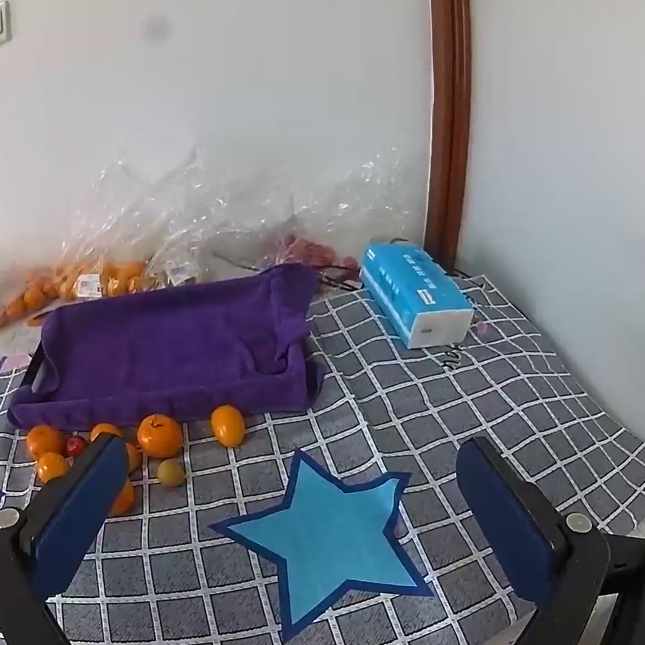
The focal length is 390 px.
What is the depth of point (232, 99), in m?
0.54
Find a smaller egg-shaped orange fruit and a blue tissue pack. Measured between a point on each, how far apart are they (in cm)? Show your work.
Smaller egg-shaped orange fruit: at (228, 421), depth ≈ 34.0 cm
Blue tissue pack: at (423, 303), depth ≈ 41.2 cm
Offset in the image plane ≈ 23.2 cm
Depth offset = 41.2 − 34.0 = 7.2 cm
Straight-line distance = √(offset in the image plane² + depth offset²) = √(23.2² + 7.2²) = 24.3 cm
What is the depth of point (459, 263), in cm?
70.7
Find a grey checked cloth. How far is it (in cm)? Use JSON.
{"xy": [168, 611], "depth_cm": 21.5}
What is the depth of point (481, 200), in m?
0.59
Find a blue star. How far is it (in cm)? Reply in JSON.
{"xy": [329, 537], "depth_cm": 26.5}
